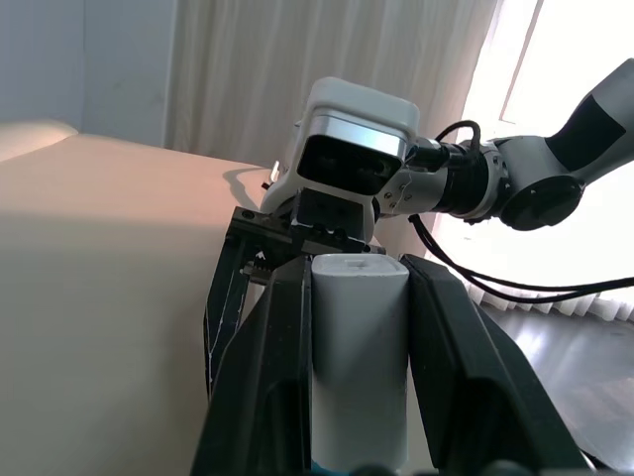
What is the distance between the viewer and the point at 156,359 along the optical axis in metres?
0.20

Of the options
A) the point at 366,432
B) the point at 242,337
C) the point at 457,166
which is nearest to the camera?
the point at 242,337

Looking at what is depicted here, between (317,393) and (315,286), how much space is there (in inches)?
1.01

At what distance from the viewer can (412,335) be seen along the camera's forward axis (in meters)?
0.09

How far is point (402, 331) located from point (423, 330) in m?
0.01

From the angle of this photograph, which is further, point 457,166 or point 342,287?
point 457,166

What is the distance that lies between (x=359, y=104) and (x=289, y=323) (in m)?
0.11

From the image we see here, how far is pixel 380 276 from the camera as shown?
0.278ft

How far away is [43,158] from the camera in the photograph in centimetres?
46.0

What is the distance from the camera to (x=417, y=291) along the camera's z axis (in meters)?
0.08

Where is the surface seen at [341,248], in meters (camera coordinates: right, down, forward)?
(0.011, 0.004, 0.183)

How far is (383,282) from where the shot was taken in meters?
0.09

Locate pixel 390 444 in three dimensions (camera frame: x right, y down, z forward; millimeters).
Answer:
(17, 48, 92)

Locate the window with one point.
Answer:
(555,88)

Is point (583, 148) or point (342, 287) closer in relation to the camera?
point (342, 287)

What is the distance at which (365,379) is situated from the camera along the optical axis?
8.8 centimetres

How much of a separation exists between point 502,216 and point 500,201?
0.065 feet

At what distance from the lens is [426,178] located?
0.29 m
